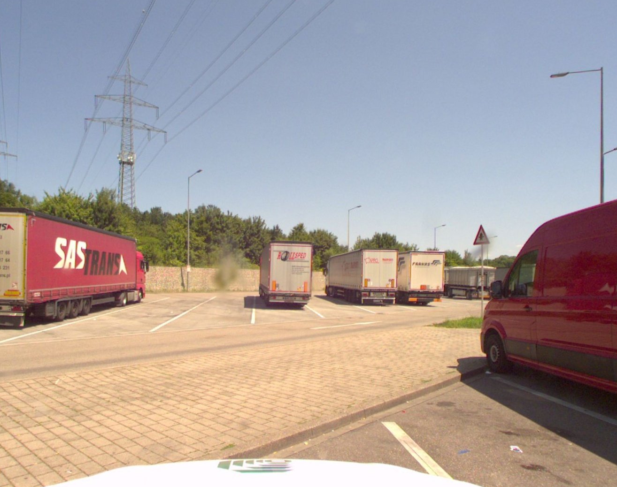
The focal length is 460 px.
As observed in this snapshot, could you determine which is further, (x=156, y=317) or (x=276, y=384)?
(x=156, y=317)

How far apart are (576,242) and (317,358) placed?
14.8 ft

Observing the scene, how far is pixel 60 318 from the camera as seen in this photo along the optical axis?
16.4m

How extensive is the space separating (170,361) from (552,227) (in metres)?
6.39

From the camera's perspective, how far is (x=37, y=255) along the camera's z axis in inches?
577

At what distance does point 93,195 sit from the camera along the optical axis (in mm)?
43065

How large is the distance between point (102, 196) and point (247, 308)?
27027mm

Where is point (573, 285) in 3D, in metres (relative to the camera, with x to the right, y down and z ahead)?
(3.36, 0.57, 6.43)

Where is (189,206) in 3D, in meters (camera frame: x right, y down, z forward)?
(-12.86, -3.82, 47.34)

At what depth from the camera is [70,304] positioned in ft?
56.9

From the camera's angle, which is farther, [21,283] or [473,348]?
[21,283]

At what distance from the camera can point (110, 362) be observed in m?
8.37

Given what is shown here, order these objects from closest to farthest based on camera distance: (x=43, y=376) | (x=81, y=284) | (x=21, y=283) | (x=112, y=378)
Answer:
(x=112, y=378) → (x=43, y=376) → (x=21, y=283) → (x=81, y=284)

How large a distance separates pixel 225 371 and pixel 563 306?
16.1 feet

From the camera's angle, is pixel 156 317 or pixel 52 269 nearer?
pixel 52 269

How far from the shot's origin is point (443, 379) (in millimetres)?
7240

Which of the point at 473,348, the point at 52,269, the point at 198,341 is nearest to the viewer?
the point at 473,348

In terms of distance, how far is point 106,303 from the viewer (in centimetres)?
2332

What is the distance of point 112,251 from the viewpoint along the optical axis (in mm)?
22780

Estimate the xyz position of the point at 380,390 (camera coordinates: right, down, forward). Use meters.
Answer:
(0.95, 2.02, 6.35)

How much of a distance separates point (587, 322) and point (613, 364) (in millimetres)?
614

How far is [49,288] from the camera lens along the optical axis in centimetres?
1552

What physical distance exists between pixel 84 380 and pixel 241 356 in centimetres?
320
